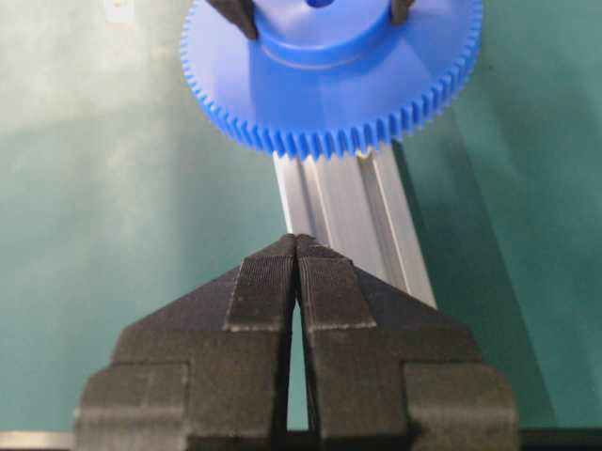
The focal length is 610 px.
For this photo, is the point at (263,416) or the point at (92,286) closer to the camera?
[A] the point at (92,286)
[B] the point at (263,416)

B

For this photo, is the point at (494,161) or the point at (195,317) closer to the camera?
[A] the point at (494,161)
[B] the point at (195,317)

B

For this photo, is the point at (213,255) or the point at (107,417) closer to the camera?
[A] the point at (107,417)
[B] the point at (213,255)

A

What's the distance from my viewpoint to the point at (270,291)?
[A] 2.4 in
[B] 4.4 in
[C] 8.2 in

B

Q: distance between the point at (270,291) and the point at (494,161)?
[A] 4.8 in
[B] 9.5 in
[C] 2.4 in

B

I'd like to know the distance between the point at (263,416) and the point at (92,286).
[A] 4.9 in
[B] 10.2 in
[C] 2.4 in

B

